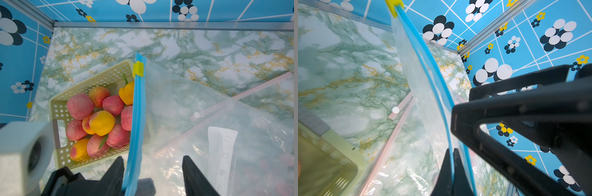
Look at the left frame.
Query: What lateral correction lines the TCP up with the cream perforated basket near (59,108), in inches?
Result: left by 12
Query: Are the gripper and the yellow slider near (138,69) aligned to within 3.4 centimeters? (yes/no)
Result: no
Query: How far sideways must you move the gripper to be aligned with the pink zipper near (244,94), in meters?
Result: right by 0.24
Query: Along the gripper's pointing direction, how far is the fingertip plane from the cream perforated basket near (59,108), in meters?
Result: 0.25
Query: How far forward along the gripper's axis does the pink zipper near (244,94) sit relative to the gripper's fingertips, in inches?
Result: 8
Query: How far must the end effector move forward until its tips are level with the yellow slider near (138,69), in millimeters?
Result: 49
